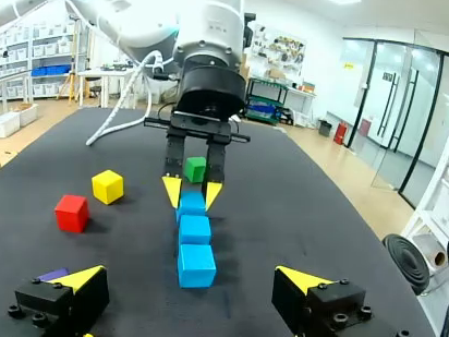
**Someone named the side of the red cube near column 72, row 208 that the blue cube near column 195, row 260 is on and got it right. Which side did they name, right or left?**
Right

**A rangefinder aimed at the green cube near column 195, row 165 accidentally measured the blue cube near column 195, row 260 instead. Is the resulting reading for the green cube near column 195, row 165 too low or too high?**
Too low

**When the wrist drifts left in the image from above the yellow cube near column 108, row 183, is it going away from or toward the blue cube near column 195, row 260?**
Away from

**With y measured upward from the image's bottom edge, which of the yellow cube near column 108, row 183 or the blue cube near column 195, row 260 comes first when sorting by y ascending?**
The blue cube

**Taking the top-left corner as the origin, which would have the minimum y pixel coordinate, the yellow cube near column 108, row 183 or the blue cube near column 195, row 260?**
The yellow cube

**If the green cube near column 195, row 165 is ranked as more distant from the camera than the blue cube near column 195, row 260, is that ranking correct or wrong?**
Correct

